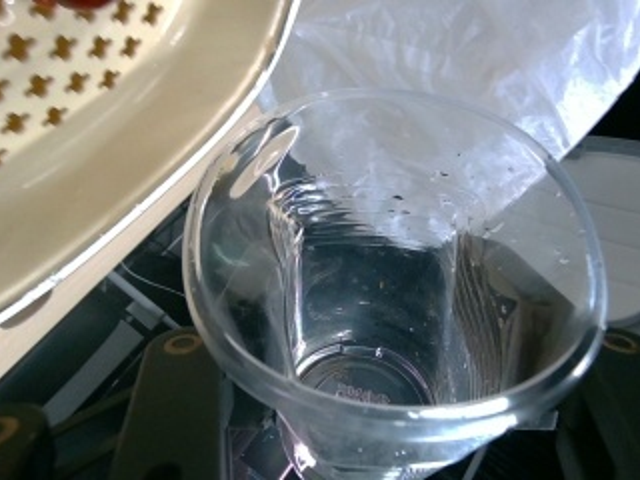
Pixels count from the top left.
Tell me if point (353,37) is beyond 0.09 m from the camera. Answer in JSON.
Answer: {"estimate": true}
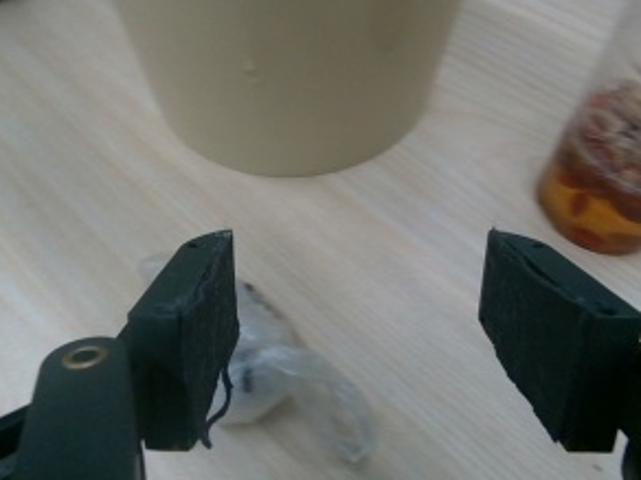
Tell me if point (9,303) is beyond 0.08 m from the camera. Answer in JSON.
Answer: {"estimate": true}
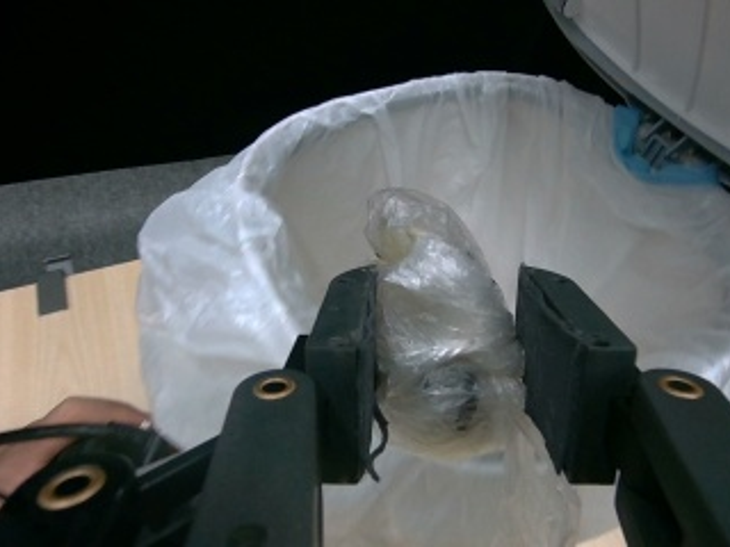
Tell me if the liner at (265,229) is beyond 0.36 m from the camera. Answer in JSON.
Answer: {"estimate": false}
